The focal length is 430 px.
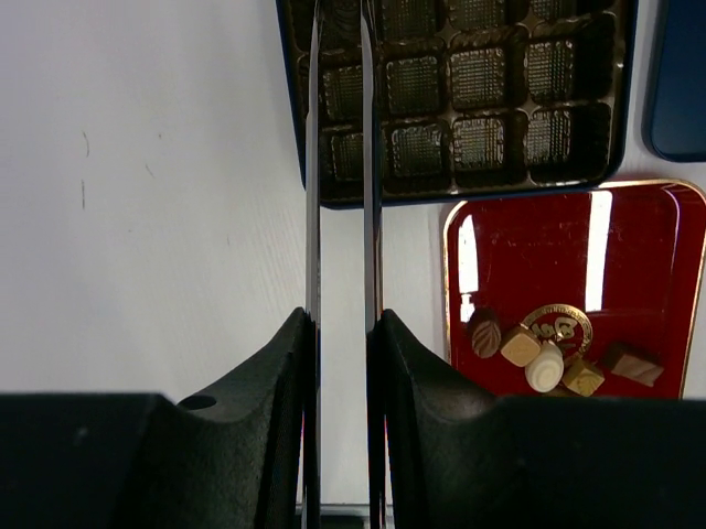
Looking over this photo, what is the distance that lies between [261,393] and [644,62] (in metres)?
0.308

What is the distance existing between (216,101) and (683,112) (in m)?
0.308

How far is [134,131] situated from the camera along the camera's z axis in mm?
327

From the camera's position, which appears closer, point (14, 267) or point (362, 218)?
point (362, 218)

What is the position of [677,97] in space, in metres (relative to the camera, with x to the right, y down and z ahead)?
(0.199, -0.104, 0.263)

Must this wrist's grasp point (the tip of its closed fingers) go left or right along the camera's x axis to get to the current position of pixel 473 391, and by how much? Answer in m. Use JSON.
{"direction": "right", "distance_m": 0.025}

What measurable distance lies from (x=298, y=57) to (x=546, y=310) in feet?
0.806

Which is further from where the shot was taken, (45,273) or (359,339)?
(45,273)

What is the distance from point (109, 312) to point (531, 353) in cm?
35.8

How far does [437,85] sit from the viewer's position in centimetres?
28.3

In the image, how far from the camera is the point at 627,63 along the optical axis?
221 millimetres

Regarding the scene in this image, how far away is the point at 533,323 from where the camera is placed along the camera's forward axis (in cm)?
32.9

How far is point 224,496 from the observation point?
4.9 cm

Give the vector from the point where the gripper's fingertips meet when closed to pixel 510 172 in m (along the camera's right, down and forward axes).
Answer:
(0.102, -0.078, 0.123)

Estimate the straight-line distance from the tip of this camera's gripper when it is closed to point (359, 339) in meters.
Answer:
0.213

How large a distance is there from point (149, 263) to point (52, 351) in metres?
0.150

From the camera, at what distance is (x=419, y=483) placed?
0.202 ft

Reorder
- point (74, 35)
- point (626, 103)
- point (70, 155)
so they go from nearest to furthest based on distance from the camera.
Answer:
point (626, 103) < point (74, 35) < point (70, 155)

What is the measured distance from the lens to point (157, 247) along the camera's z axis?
1.170 feet

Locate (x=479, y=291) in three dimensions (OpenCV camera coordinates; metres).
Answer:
(0.094, 0.019, 0.327)

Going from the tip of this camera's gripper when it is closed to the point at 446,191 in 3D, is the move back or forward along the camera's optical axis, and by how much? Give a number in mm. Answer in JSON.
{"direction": "forward", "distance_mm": 107}

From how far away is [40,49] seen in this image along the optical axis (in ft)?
1.037

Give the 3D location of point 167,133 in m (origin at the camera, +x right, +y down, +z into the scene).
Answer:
(-0.141, -0.100, 0.324)

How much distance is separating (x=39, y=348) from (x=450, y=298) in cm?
38.8

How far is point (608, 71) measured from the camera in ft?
0.749

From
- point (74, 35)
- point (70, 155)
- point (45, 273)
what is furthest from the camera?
point (45, 273)

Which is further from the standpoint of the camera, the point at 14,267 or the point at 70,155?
the point at 14,267
